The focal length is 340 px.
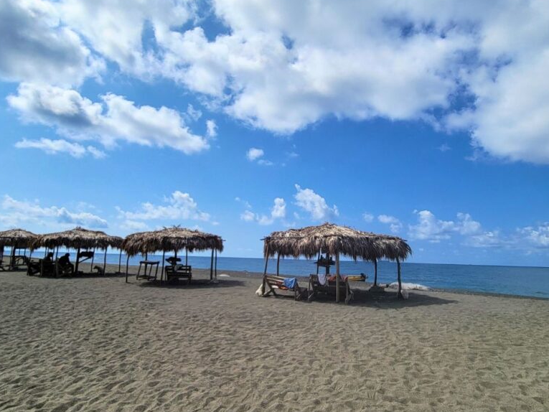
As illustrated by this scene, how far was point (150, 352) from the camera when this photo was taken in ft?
18.4

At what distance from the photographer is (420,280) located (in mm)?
36969

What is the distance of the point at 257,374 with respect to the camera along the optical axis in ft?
15.7

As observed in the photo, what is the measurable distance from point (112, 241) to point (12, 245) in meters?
6.62

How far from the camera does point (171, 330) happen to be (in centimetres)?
701

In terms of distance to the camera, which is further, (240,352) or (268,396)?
(240,352)

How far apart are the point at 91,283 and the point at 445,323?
14.0 metres

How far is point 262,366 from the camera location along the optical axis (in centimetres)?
507

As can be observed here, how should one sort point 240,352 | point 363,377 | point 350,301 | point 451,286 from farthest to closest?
point 451,286 > point 350,301 > point 240,352 > point 363,377

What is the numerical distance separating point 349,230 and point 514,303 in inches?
284

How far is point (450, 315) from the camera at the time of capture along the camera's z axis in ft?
30.6

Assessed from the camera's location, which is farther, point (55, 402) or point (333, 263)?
point (333, 263)

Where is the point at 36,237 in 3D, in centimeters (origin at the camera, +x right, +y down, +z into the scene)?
(-1380, 189, 1995)

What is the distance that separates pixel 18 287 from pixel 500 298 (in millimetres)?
19962

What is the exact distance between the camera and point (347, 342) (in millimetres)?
6315

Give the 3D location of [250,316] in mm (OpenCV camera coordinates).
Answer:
(-602, 2811, 8555)

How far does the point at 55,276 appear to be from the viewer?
17.1 meters

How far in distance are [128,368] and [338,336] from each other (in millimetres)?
3860

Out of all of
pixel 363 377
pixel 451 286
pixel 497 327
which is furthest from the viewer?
pixel 451 286

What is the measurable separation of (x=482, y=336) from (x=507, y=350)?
1013mm

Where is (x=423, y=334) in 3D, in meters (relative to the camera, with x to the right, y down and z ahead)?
(3.09, 2.68, 6.93)

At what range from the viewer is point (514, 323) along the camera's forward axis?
333 inches

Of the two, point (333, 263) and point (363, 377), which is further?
point (333, 263)
